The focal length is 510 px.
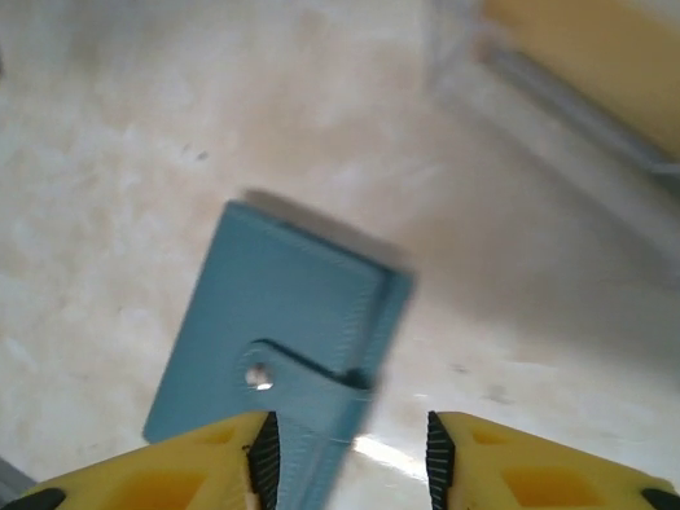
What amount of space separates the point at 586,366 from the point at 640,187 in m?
0.058

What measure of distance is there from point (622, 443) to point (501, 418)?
0.036m

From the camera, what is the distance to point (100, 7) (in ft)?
0.812

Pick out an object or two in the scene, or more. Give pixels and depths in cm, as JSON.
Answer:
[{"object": "tan card", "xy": [609, 57], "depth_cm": 12.0}, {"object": "card holder", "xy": [280, 342], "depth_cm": 18.5}]

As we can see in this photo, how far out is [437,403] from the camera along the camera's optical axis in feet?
0.580

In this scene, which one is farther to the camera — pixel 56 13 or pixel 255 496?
pixel 56 13

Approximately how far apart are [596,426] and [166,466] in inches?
5.37

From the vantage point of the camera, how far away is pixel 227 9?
0.711 feet

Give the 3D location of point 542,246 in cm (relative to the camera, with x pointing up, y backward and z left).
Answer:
(0.3, -16.4, -6.6)

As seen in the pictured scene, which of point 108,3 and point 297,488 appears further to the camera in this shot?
point 108,3

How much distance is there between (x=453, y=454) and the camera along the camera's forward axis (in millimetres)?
77

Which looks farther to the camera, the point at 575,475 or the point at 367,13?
the point at 367,13

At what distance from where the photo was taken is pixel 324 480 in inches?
7.20

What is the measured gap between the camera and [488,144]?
0.563 feet

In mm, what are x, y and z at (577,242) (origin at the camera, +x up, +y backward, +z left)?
(4, -160, -75)

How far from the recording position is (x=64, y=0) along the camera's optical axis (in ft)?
0.847

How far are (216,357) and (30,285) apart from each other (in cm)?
13.1

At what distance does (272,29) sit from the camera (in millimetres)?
207
